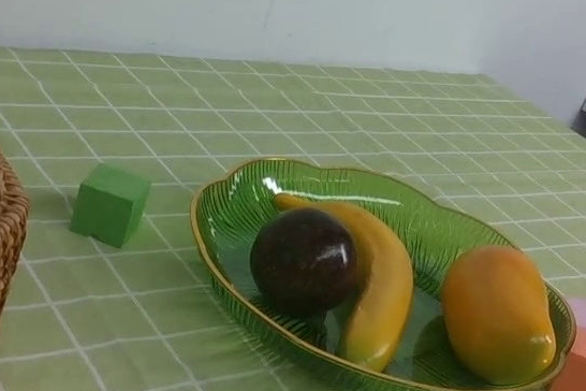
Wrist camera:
1. Distance, the plate at pixel [244, 211] to the banana at pixel [377, 320]? (in cm) Return JSON.
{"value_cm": 17.0}
2. Which is nearer to the camera, would you say: the plate or the banana? Return JSON.
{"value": "banana"}
3. Determine the physical width of the green block. (in cm) Return JSON.
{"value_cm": 4.0}
